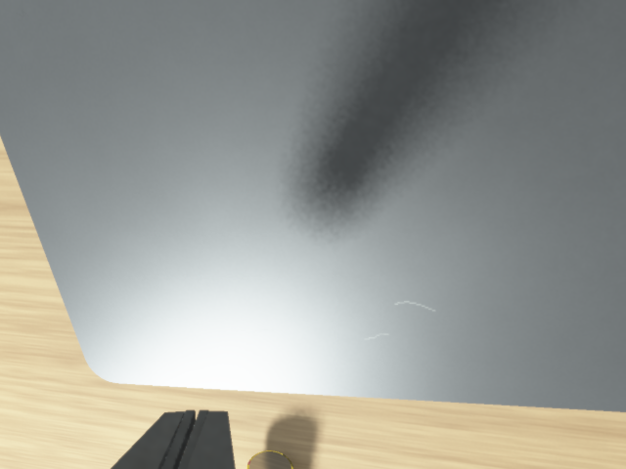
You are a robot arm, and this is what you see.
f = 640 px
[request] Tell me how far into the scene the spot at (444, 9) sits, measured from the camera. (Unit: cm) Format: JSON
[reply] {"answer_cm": 12.8}
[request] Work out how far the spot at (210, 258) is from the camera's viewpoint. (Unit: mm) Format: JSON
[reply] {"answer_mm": 172}
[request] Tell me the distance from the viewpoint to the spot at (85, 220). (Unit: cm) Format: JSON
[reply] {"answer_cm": 17.8}
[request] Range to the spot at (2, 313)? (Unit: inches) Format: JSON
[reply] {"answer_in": 8.1}
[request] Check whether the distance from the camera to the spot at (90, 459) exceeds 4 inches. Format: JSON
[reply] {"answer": true}
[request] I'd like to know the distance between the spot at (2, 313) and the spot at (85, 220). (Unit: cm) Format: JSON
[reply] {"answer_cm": 5.4}
